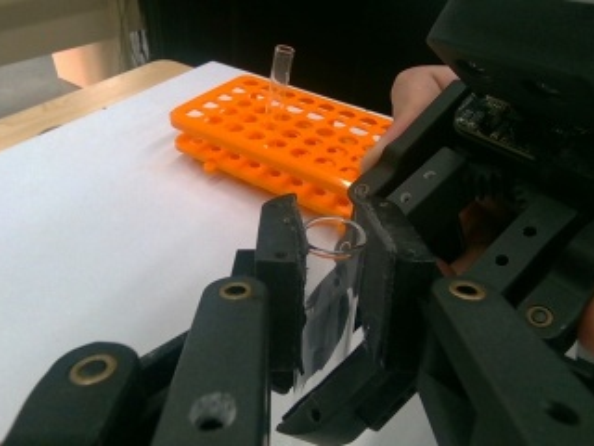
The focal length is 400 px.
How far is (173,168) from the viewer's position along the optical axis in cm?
38.0

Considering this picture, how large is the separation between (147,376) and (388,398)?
6.3cm

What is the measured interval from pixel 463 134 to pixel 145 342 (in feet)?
0.692

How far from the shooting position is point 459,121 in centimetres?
12.0

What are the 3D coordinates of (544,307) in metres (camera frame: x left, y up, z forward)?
(-0.057, -0.019, 0.094)

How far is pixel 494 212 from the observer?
5.40 inches

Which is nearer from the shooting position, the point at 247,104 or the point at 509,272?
the point at 509,272

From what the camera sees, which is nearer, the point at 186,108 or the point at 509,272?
the point at 509,272

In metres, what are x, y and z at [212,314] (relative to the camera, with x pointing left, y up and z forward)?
(0.014, -0.015, 0.067)

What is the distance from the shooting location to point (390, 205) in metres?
0.098

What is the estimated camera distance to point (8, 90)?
1911mm

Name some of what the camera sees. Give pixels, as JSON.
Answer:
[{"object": "clear glass test tube", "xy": [329, 298]}]

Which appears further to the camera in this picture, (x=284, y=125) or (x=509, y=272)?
(x=284, y=125)

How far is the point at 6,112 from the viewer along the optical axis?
5.768 ft

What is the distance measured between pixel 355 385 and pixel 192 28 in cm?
148.4

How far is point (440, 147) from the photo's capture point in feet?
0.434

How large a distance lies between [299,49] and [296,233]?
1.224 metres

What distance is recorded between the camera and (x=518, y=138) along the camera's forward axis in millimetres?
109
